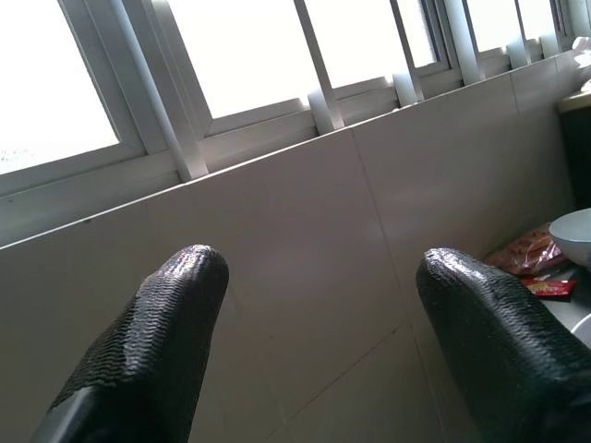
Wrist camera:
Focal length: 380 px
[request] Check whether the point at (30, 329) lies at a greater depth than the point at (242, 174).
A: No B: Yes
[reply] A: No
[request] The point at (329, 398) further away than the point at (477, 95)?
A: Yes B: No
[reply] B: No
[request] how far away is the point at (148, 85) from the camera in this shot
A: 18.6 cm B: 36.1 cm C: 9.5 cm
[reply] B: 36.1 cm
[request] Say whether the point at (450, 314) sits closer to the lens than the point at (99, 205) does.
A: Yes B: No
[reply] A: Yes
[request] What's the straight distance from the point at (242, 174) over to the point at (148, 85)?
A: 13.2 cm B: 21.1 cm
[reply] A: 13.2 cm
